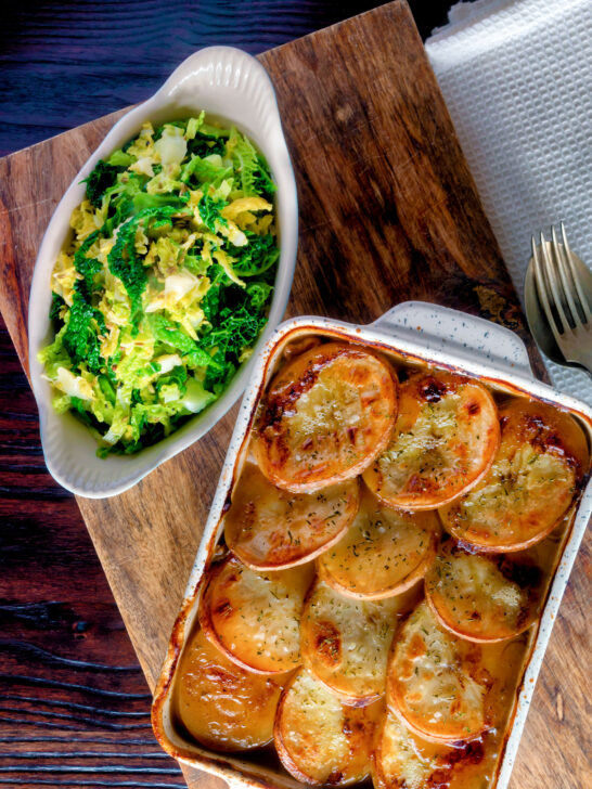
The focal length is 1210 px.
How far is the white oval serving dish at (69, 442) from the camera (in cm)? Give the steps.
Edges: (264, 70), (54, 480)
Actual size ~ 24.7 cm
Size in pixels = sqrt((264 - 54)**2 + (480 - 70)**2) = 461 px
Depth = focal length * actual size / size in pixels = 1210 * 24.7 / 461 = 64.8 cm
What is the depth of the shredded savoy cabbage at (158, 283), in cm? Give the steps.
Edges: (221, 123), (104, 456)
Actual size ~ 18.9 cm
Size in pixels = sqrt((221 - 104)**2 + (456 - 123)**2) = 353 px
Depth = focal length * actual size / size in pixels = 1210 * 18.9 / 353 = 64.8 cm
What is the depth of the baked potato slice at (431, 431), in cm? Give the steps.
Edges: (466, 376), (410, 510)
Actual size ~ 7.2 cm
Size in pixels = sqrt((466 - 410)**2 + (510 - 376)**2) = 145 px
Depth = focal length * actual size / size in pixels = 1210 * 7.2 / 145 = 60.1 cm
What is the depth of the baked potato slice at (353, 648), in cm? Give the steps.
Edges: (302, 663), (419, 586)
Actual size ~ 7.0 cm
Size in pixels = sqrt((419 - 302)**2 + (663 - 586)**2) = 140 px
Depth = focal length * actual size / size in pixels = 1210 * 7.0 / 140 = 60.5 cm
